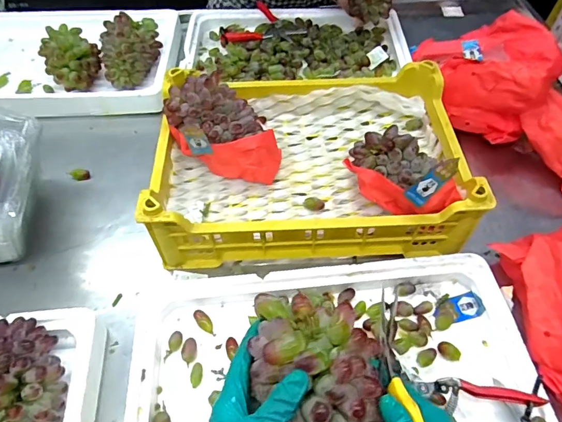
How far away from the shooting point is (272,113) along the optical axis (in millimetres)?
749

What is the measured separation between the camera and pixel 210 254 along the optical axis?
2.040ft

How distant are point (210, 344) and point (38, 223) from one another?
37.4 centimetres

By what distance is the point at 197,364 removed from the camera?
521mm

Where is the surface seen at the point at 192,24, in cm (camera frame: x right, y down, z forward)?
(-21.4, -45.0, 98.0)

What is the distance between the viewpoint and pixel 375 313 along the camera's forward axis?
21.66 inches

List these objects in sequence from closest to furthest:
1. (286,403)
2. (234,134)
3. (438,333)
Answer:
(286,403), (438,333), (234,134)

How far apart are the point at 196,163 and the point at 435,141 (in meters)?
0.411

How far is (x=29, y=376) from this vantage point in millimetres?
464

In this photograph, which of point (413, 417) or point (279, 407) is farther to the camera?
point (413, 417)

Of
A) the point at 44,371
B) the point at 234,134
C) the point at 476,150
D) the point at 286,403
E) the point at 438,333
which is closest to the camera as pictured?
the point at 286,403

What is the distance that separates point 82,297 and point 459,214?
549 mm

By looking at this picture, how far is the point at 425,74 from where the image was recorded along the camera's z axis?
70.1cm

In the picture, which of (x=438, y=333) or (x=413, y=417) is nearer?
(x=413, y=417)

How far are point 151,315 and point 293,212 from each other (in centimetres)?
24.5

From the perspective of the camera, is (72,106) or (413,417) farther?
(72,106)

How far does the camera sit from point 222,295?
0.577 meters

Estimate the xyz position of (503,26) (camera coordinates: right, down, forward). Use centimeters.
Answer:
(52.7, -43.8, 95.1)

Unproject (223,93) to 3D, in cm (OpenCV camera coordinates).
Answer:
(-9.0, -18.7, 64.3)

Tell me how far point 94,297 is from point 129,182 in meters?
0.214

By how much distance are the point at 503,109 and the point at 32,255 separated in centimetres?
82.4

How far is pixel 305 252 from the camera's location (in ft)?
2.025

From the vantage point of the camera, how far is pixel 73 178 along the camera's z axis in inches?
28.99
